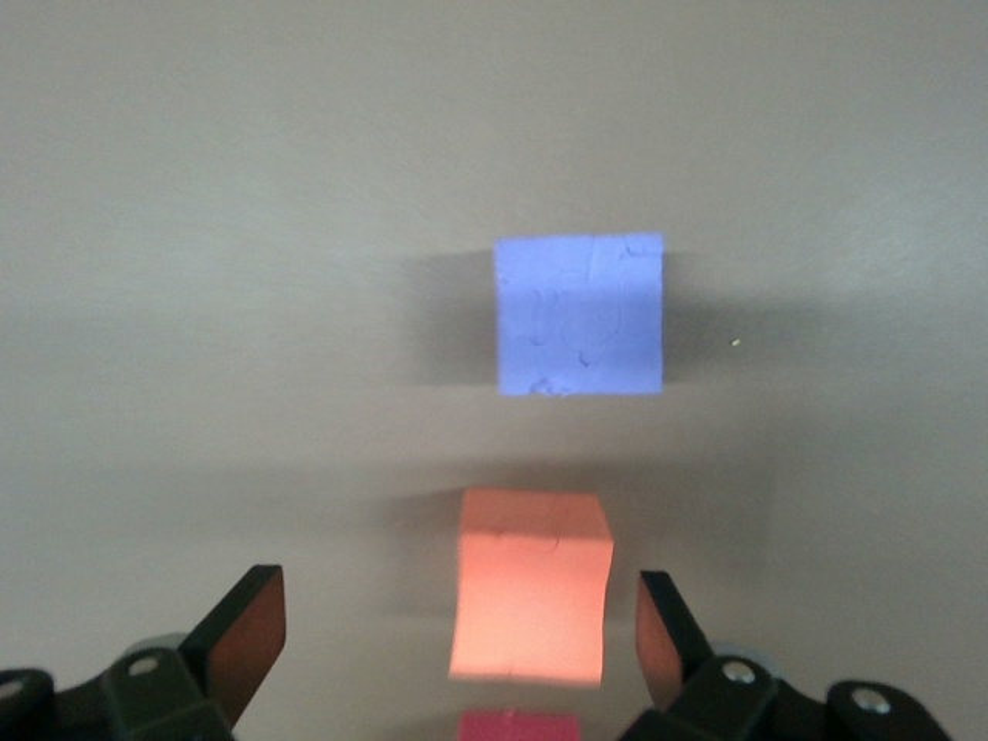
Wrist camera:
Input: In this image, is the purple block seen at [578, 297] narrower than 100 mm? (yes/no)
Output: yes
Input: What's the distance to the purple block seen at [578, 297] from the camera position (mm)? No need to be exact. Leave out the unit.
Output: 227
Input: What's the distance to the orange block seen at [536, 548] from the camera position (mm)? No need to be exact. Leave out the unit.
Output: 236
